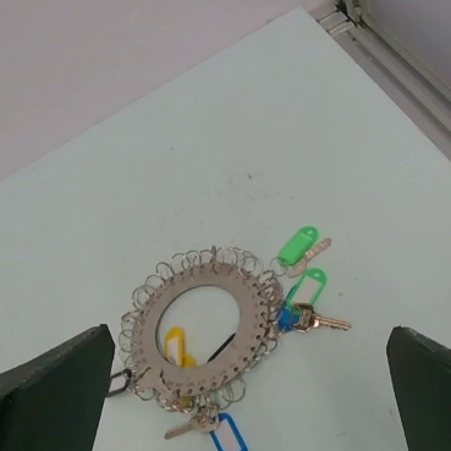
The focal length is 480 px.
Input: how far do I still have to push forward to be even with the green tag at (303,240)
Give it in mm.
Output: About 242 millimetres along the axis.
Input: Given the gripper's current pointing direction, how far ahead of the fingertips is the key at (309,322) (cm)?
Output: 15.6 centimetres.
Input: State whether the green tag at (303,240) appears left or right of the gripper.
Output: right
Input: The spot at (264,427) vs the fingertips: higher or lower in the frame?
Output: The spot at (264,427) is lower in the frame.
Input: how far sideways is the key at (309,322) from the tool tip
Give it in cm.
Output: Should be 5.0 centimetres to the right.
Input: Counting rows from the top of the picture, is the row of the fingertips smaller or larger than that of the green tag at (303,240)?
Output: The row number is larger for the fingertips.
